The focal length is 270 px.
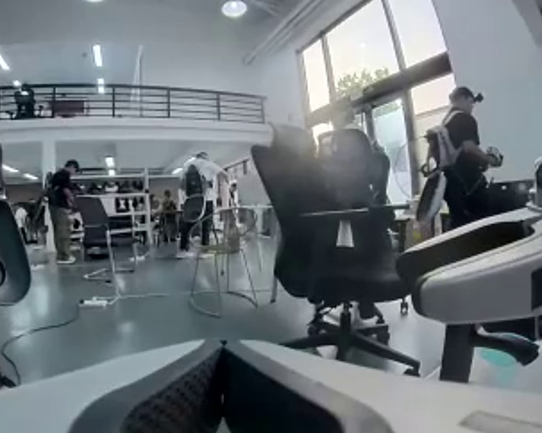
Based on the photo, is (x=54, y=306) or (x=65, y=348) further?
(x=54, y=306)

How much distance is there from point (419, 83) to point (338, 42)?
6.461 feet

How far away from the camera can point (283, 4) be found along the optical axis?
16.126 ft

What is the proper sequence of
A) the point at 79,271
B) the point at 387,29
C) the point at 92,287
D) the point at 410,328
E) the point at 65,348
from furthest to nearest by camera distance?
the point at 387,29, the point at 79,271, the point at 92,287, the point at 410,328, the point at 65,348

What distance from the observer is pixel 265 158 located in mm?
1165

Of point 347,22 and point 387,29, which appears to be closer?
point 387,29

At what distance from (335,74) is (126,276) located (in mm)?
5087

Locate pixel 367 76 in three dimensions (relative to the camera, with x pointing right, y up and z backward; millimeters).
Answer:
(1747, 2410, -4404)

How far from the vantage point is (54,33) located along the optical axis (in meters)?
3.814

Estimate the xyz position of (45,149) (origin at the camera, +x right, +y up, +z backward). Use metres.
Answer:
(-4.048, 1.247, -3.775)

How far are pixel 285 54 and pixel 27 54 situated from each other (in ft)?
20.286

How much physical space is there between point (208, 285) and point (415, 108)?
3876 millimetres

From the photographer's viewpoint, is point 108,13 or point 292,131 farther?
point 108,13

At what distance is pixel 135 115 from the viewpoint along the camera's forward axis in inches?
199.19

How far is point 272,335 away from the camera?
1.496 meters

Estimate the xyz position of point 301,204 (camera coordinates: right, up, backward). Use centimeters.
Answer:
(14.0, 5.3, -124.9)

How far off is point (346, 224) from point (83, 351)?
5.390 ft

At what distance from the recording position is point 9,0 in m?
2.890

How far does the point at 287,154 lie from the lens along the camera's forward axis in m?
1.263

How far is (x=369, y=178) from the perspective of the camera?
55.81 inches

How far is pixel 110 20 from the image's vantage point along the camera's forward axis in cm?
430.6

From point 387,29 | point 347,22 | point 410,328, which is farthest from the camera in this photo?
point 347,22

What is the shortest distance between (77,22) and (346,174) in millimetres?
6329
